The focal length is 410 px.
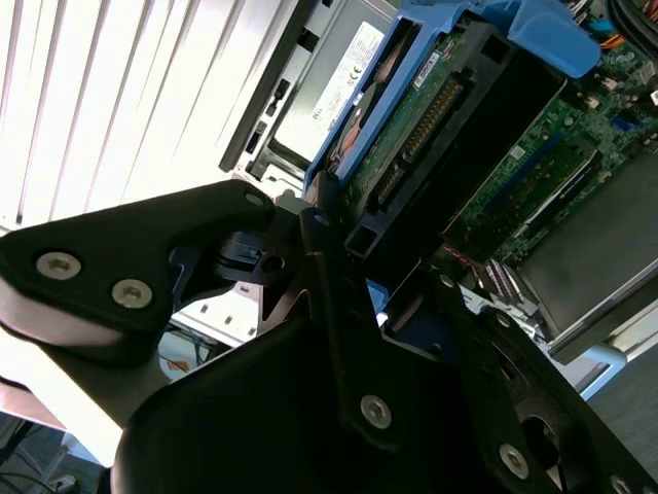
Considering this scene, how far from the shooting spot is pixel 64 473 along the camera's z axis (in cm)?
226.3

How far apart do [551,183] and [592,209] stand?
0.299ft

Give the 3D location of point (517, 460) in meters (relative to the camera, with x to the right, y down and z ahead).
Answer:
(0.034, 0.038, 0.071)

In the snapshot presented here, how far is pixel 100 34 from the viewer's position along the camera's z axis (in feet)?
1.390

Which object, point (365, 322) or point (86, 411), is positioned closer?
point (86, 411)

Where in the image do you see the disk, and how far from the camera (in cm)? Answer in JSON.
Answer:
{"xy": [432, 114], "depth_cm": 11.1}

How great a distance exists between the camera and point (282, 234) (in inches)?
4.54

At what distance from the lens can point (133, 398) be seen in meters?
0.066

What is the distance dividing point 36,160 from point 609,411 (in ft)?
7.733

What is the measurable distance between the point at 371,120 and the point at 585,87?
14.02 inches

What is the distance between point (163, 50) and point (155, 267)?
0.432 meters

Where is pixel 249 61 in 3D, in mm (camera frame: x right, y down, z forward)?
(-83, -192, 425)

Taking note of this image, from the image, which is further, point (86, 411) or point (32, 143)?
point (32, 143)

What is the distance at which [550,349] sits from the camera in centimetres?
37.4

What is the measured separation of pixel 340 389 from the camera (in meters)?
0.068

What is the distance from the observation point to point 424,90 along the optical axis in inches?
4.71

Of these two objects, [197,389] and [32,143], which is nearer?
[197,389]

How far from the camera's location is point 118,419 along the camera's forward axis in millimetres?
62
